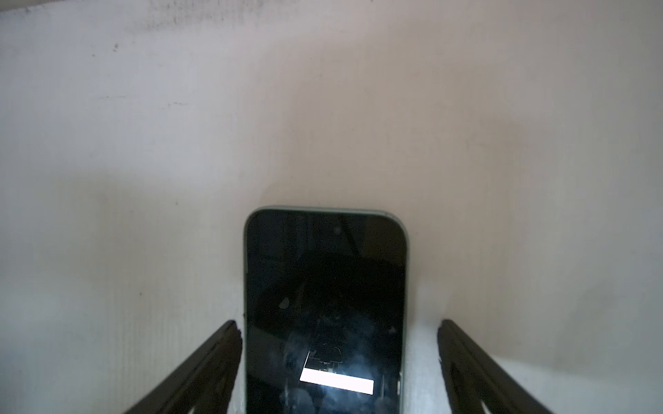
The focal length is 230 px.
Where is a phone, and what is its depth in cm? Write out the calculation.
Location: (325, 269)
Opposite edges: (245, 310), (404, 310)
Apparent span = 404 - 245 = 159 px
Physical span ≈ 7.1 cm
Distance from the camera = focal length · physical span / apparent span = 230 · 7.1 / 159 = 10.3 cm
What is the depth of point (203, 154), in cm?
11.4
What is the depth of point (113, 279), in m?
0.13
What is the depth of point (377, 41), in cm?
9.8
